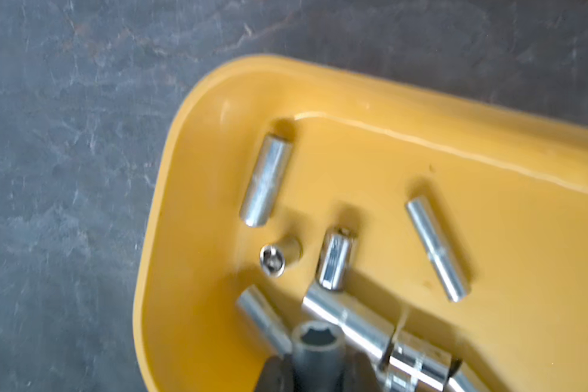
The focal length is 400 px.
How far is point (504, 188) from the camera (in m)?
0.182
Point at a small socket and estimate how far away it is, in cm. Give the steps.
Pixel: (281, 253)
Opposite edges: (261, 268), (298, 241)
Size in the image = sqrt((298 - 261)^2 + (268 - 241)^2) = 46 px
True size ≈ 2.3 cm
Depth = focal length * true size / size in the image = 400 * 2.3 / 46 = 20.0 cm
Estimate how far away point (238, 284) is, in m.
0.237
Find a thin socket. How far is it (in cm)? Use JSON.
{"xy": [436, 246], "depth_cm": 18.7}
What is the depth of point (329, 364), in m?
0.082
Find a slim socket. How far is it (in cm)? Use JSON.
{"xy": [336, 250], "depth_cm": 20.0}
